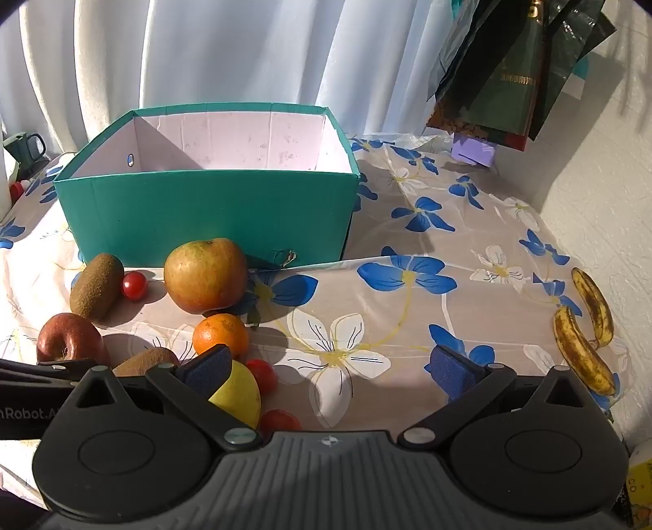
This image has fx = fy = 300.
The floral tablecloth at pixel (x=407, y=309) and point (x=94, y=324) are 30.0 centimeters apart.
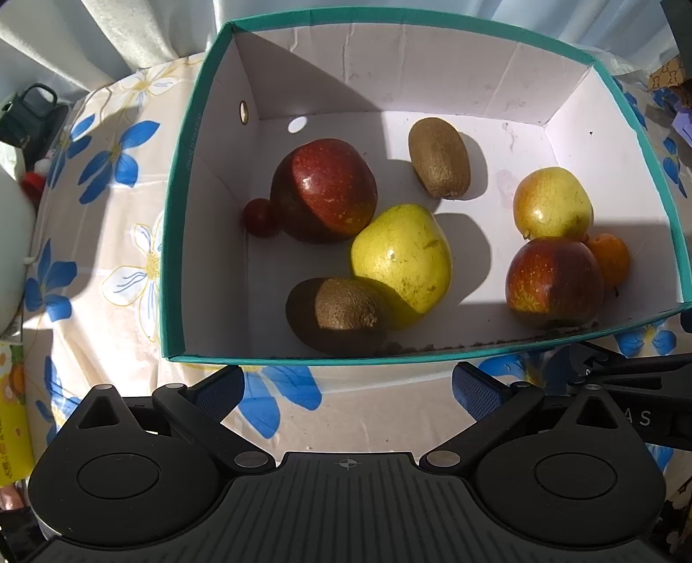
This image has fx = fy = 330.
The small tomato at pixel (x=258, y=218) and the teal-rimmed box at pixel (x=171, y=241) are 9.4 centimeters apart.
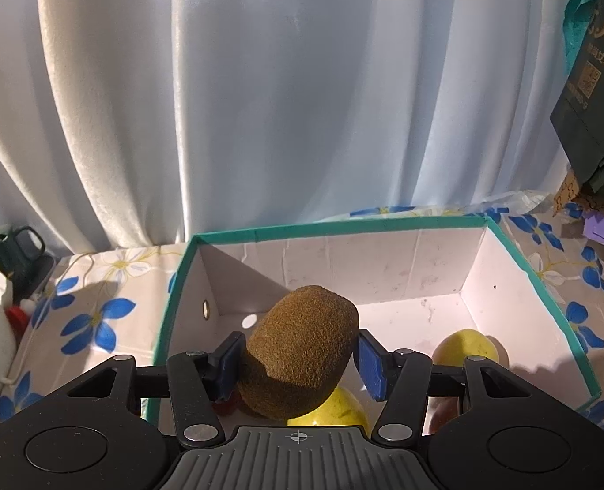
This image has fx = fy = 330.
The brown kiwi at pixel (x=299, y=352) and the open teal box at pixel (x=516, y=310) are 23.6 centimeters apart.
